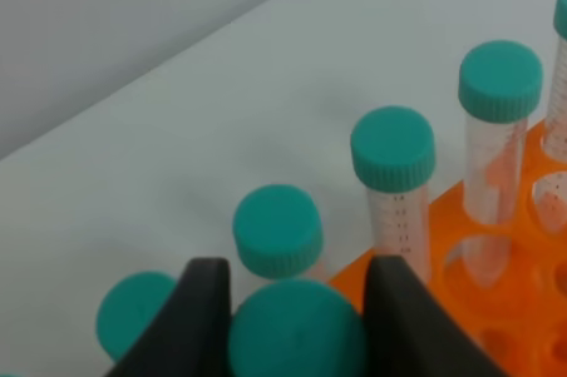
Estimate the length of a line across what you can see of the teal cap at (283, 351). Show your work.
True size ≈ 1.8 cm
Opposite edges: (228, 351), (365, 351)
Apparent size = 365 - 228 = 137 px
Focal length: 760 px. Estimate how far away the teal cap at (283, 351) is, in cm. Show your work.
Distance = focal length · true size / apparent size = 760 · 1.8 / 137 = 10.0 cm
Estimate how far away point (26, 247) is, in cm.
36.6
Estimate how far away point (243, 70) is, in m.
0.435
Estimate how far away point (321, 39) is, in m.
0.442
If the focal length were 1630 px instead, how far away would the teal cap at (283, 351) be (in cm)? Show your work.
Distance = focal length · true size / apparent size = 1630 · 1.8 / 137 = 21.4 cm
